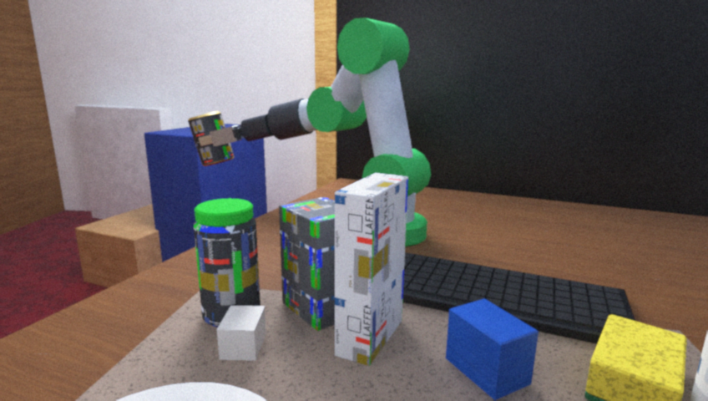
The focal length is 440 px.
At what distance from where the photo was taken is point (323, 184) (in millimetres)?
2815

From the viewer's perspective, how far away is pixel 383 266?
0.425 meters

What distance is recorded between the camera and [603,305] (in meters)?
0.511

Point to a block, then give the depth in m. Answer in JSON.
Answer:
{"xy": [241, 332], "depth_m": 0.424}

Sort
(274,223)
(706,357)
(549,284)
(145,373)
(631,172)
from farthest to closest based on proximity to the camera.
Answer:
(631,172) > (274,223) > (549,284) > (145,373) > (706,357)

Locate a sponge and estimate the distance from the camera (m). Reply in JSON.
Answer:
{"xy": [636, 363], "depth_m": 0.370}

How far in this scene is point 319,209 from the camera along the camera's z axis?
494 mm

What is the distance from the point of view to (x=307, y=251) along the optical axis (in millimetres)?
472

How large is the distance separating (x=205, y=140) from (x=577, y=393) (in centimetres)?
81.0

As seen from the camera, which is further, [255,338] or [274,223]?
[274,223]

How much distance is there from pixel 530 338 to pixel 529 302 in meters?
0.143

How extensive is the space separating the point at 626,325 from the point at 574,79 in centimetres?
67.6

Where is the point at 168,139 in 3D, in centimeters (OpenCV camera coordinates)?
(-81.0, -26.8, 190.3)

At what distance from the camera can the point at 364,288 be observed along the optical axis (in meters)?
0.405

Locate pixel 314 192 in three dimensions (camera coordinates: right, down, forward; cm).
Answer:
(-9.7, -1.9, 107.1)

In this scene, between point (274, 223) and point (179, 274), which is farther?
point (274, 223)

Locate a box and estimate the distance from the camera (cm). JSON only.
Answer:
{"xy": [369, 264], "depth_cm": 39.7}

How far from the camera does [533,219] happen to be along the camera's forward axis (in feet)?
2.895

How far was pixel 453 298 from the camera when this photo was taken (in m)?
0.527

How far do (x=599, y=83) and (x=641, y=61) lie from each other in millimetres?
82
